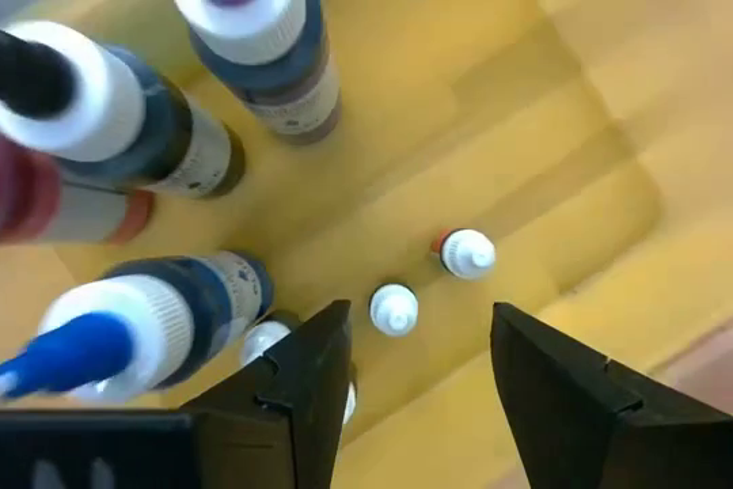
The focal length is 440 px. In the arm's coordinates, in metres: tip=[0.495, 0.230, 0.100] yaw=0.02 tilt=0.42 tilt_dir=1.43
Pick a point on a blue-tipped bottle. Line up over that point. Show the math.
Blue-tipped bottle: at (128, 326)
Where the gripper would land: (409, 311)
Offset right in the image ≈ -0.067 m
Offset up in the image ≈ 0.001 m
Image right, in the arm's axes = (cos(yaw), sin(yaw)) = (cos(0.02), sin(0.02)) = (1.000, 0.020)
Image up, in the arm's axes = (-sin(yaw), cos(yaw)) = (-0.020, 1.000)
Move = offset right × image right + offset up × image up = -0.067 × (1.000, 0.020) + 0.001 × (-0.020, 1.000) = (-0.067, 0.000) m
Target = tip + move = (0.495, 0.230) + (-0.067, 0.000) = (0.428, 0.230) m
Distance to move = √((-0.067)² + 0.000²) = 0.067 m
Lined up to begin with (within 0.02 m)? 0.067 ≥ 0.02, so no
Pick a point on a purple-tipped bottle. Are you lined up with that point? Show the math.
Purple-tipped bottle: at (257, 48)
Where the gripper would land: (409, 311)
Offset right in the image ≈ -0.042 m
Offset up in the image ≈ 0.064 m
Image right, in the arm's axes = (cos(yaw), sin(yaw)) = (cos(0.02), sin(0.02)) = (1.000, 0.020)
Image up, in the arm's axes = (-sin(yaw), cos(yaw)) = (-0.020, 1.000)
Move = offset right × image right + offset up × image up = -0.042 × (1.000, 0.020) + 0.064 × (-0.020, 1.000) = (-0.043, 0.063) m
Target = tip + move = (0.495, 0.230) + (-0.043, 0.063) = (0.452, 0.293) m
Distance to move = √((-0.043)² + 0.063²) = 0.076 m
Lined up (within 0.02 m)? 0.076 ≥ 0.02, so no
